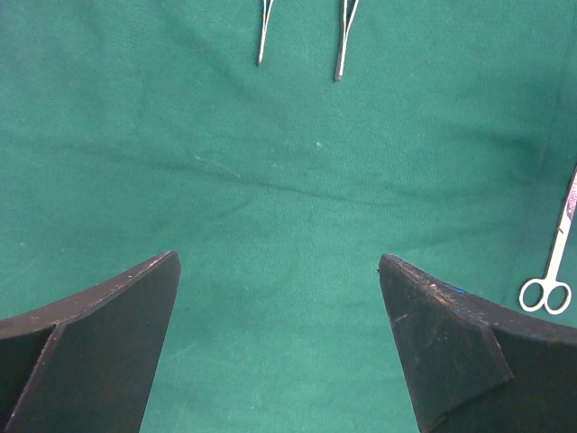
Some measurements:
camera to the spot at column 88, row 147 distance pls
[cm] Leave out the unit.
21
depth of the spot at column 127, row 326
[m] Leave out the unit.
0.10
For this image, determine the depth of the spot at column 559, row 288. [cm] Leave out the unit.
30
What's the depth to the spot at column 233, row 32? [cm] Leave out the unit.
22
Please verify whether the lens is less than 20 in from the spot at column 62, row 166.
yes
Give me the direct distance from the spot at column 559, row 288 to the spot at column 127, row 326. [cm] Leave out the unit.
35
